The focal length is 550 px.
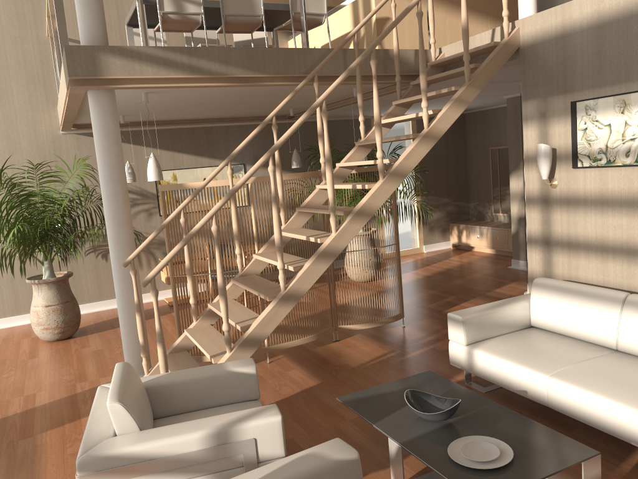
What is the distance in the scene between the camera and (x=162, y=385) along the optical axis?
10.1ft

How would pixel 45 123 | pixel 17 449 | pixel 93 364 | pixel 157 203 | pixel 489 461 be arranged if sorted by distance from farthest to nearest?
pixel 157 203 > pixel 45 123 > pixel 93 364 > pixel 17 449 > pixel 489 461

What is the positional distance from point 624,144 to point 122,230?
3.71 m

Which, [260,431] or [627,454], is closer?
[260,431]

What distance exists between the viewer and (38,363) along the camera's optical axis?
5456 mm

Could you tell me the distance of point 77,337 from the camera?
20.5ft

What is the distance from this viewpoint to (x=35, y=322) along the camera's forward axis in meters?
6.03

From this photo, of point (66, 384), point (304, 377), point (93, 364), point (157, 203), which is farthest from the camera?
point (157, 203)

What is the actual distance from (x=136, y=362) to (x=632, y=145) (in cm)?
400

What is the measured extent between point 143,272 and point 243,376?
16.3ft

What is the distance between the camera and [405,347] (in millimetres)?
5002

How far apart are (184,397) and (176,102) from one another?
12.2ft

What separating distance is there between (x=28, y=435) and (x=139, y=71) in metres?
2.75

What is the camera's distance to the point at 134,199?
7.58 metres

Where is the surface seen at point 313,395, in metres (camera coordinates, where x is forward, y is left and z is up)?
(4.12, 0.04, -1.16)

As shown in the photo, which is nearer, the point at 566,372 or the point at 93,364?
the point at 566,372

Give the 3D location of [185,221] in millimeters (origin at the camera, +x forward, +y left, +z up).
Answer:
(4316, 1039, 139)

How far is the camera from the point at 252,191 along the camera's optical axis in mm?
4690

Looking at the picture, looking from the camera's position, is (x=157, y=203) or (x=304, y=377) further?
(x=157, y=203)

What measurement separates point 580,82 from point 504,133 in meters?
5.32

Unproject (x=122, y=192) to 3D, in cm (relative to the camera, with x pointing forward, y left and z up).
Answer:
(434, 154, 37)

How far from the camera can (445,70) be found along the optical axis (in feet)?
17.3

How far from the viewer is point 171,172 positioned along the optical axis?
775 centimetres
